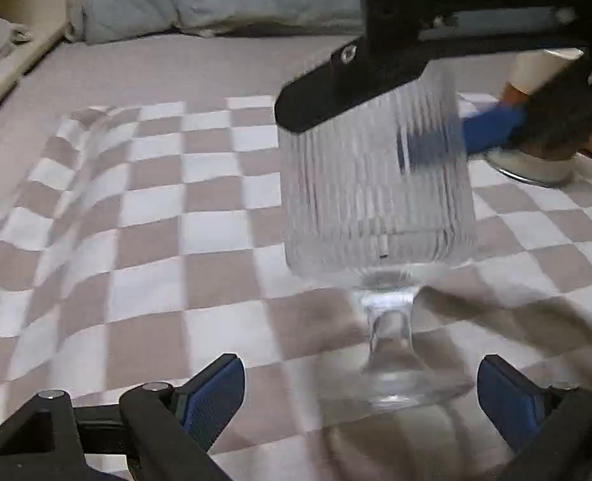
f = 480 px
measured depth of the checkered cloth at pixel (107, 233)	27.3 cm
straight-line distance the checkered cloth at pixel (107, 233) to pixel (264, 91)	42.0 cm
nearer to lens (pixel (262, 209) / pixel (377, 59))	pixel (377, 59)
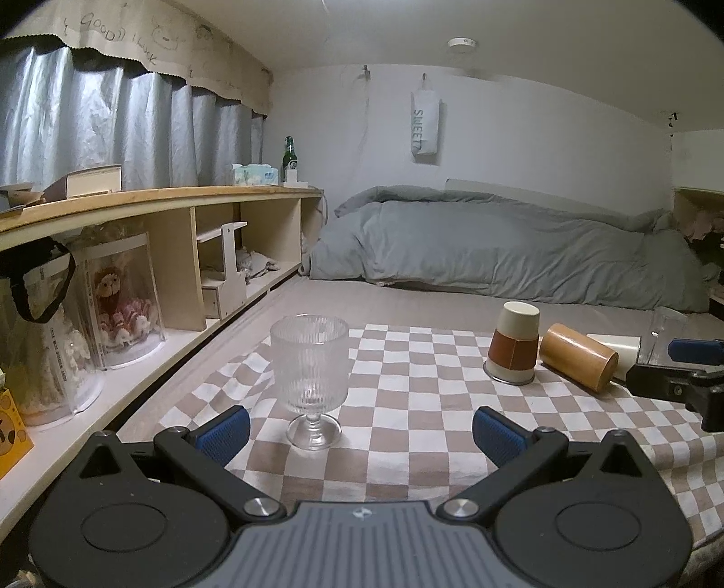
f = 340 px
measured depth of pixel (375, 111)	130.2 cm
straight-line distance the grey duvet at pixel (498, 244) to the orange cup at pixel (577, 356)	82.1 cm
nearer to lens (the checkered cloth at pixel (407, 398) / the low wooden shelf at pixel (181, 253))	the checkered cloth
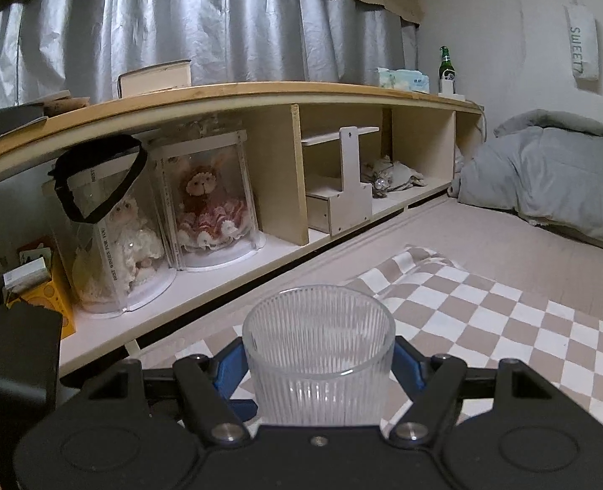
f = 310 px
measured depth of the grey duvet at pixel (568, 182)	62.1 cm
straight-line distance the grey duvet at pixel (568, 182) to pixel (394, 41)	85.8 cm
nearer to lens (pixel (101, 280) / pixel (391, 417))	pixel (391, 417)
